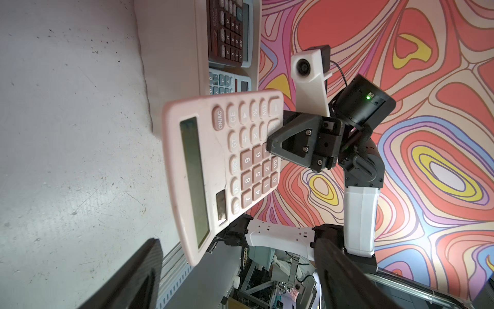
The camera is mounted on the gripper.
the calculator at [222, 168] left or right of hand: left
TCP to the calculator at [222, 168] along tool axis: 7 cm
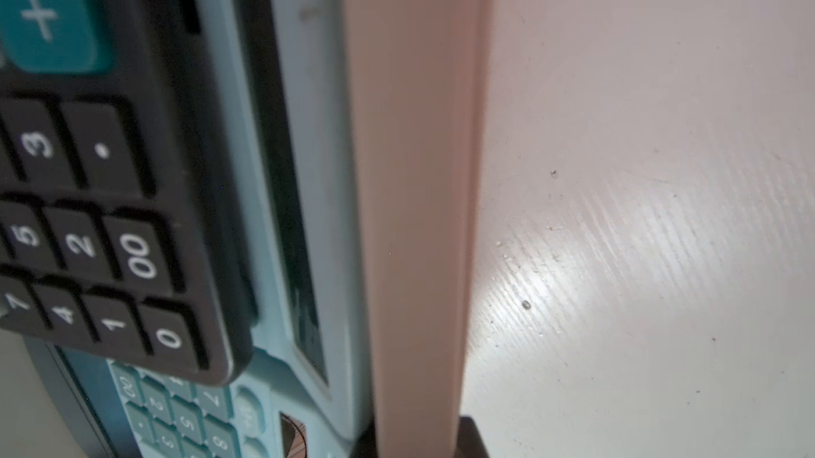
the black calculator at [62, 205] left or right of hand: left
